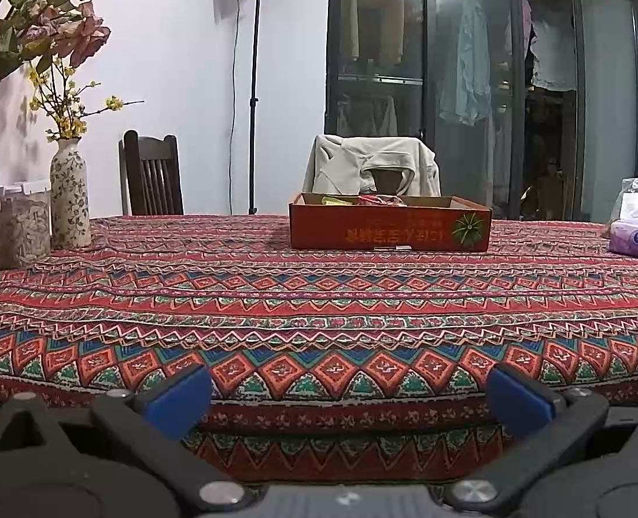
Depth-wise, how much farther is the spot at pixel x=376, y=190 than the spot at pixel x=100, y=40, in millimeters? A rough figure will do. My estimate is 1254mm.
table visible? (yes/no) Yes.
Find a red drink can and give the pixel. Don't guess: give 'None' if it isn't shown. None
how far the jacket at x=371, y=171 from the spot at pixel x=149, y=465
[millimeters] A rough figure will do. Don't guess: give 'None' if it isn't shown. ~1666mm
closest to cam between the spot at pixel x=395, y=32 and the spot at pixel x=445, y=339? The spot at pixel x=445, y=339 sits closer.
